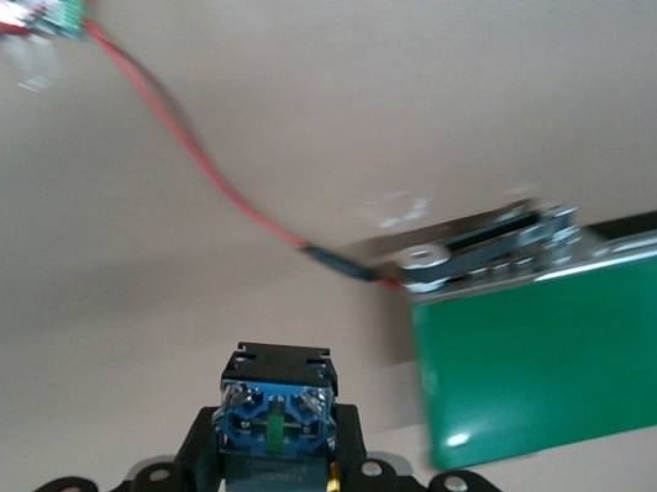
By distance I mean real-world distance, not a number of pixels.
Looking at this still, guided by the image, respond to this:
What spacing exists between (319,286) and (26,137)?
216 mm

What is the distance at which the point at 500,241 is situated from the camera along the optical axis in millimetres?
302

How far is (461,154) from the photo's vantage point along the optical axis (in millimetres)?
329

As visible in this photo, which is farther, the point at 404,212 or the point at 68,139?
the point at 404,212

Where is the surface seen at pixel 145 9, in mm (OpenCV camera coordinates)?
(-105, -135, 269)

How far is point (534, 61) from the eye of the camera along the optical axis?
1.018 ft

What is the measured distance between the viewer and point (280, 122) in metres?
0.30

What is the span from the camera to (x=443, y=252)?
0.967ft

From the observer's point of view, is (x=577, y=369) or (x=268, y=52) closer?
(x=268, y=52)

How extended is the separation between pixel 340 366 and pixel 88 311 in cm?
19.8

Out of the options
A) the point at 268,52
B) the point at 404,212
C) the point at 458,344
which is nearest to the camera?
the point at 268,52

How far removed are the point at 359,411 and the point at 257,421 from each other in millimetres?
291

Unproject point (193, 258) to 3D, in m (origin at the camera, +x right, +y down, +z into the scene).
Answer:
(-0.096, 0.009, 0.334)

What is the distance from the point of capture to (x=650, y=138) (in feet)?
1.12

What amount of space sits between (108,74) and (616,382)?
391 mm

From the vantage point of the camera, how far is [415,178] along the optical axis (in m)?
0.33

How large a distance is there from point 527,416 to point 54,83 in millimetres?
379

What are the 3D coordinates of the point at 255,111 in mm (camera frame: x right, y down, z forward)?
(-46, -84, 300)

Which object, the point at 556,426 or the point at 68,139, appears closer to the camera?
the point at 68,139

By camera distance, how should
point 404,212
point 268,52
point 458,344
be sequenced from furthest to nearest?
1. point 404,212
2. point 458,344
3. point 268,52

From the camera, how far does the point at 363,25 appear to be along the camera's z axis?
0.946ft

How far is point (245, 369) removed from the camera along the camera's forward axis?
5.89 inches

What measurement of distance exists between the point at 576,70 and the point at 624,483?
0.43 m
